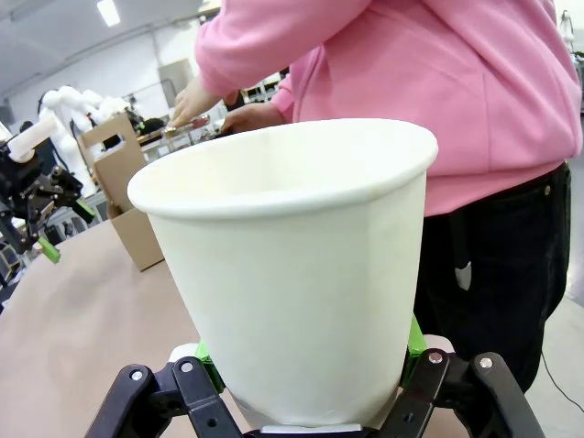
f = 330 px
How far is the cup @ (292,265) from me, looking through this camera in metres? Return JSON.
Answer: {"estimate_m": 0.064}
Based on this photo, what's the distance between the spot at pixel (51,43) and the cup @ (292,265) in metres? Return JSON.
Answer: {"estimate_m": 5.297}
i need the depth for the spot at pixel (122,18)
Answer in metres. Return JSON.
Answer: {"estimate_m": 3.841}
